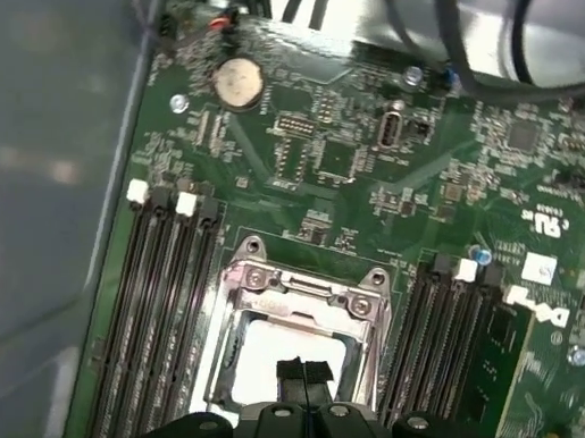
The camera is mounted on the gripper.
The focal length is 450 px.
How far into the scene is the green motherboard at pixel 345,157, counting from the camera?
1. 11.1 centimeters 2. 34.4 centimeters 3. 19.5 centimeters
3
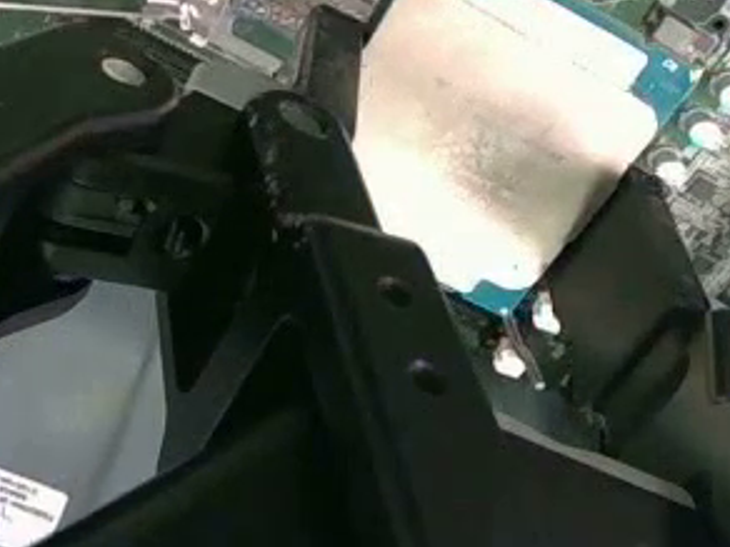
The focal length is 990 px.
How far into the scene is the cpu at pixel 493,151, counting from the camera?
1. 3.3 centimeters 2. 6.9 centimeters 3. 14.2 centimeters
3
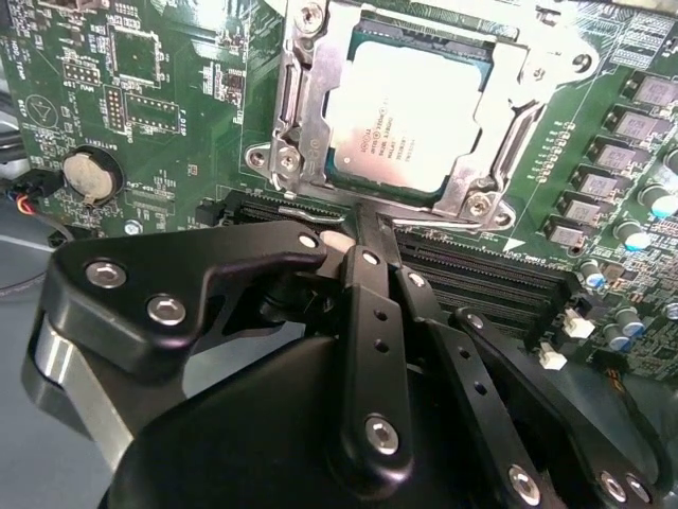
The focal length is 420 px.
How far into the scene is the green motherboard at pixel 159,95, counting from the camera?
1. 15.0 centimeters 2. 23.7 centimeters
1
